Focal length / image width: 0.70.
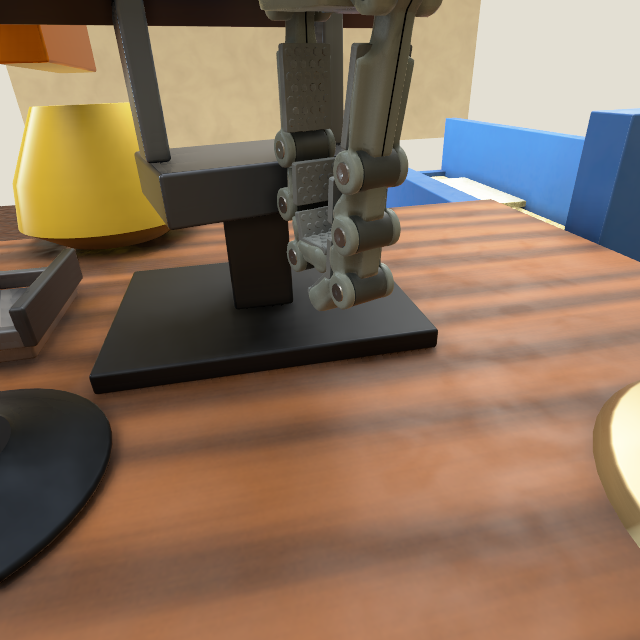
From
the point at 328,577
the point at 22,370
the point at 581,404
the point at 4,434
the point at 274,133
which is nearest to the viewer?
the point at 328,577

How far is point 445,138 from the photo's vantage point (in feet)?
6.697

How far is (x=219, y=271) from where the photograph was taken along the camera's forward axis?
13.03 inches

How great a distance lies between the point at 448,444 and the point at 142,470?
0.404ft

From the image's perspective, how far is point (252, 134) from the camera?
664.0 cm

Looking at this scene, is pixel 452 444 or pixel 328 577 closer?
pixel 328 577

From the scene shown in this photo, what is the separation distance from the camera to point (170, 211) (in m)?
0.202

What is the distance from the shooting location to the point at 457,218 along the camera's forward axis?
0.474 metres

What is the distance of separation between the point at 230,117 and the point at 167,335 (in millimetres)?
6979

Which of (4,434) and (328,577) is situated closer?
(328,577)

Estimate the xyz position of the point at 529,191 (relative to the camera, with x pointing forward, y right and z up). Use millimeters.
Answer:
(1514, 701, 430)

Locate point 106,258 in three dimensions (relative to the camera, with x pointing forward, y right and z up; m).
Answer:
(0.400, -0.189, 0.054)

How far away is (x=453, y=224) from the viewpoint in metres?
0.456

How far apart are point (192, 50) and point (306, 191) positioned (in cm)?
701.9

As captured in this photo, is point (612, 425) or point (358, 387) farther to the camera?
point (358, 387)

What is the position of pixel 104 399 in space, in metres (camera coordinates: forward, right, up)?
(0.220, -0.105, -0.039)

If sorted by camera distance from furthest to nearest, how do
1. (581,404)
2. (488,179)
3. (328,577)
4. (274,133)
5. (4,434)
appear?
(274,133) → (488,179) → (581,404) → (4,434) → (328,577)

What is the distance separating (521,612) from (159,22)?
0.278m

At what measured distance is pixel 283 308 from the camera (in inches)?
10.79

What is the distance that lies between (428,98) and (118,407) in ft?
25.304

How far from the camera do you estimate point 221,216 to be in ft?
0.699

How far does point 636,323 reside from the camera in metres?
0.268

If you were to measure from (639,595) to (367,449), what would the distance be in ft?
0.310
